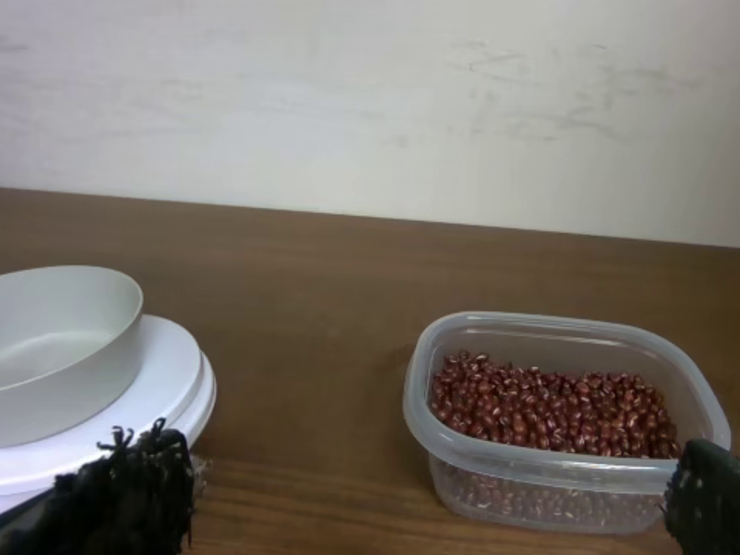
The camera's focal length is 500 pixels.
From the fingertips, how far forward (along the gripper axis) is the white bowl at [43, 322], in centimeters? 20.0 cm.
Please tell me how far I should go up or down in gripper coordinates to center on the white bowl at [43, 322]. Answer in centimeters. 8.6 cm down.
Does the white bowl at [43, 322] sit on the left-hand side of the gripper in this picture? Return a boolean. True
